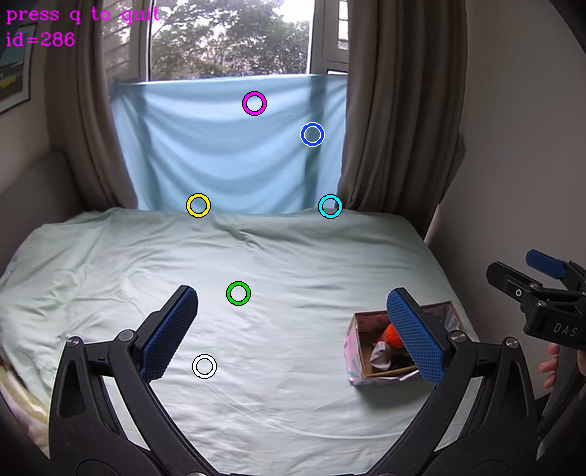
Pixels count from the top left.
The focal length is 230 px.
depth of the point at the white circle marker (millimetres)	417
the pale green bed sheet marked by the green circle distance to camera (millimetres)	613
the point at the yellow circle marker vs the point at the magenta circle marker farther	point at the yellow circle marker
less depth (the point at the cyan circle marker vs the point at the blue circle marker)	point at the blue circle marker
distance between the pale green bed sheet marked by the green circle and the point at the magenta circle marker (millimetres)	739
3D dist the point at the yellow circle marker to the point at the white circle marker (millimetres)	789
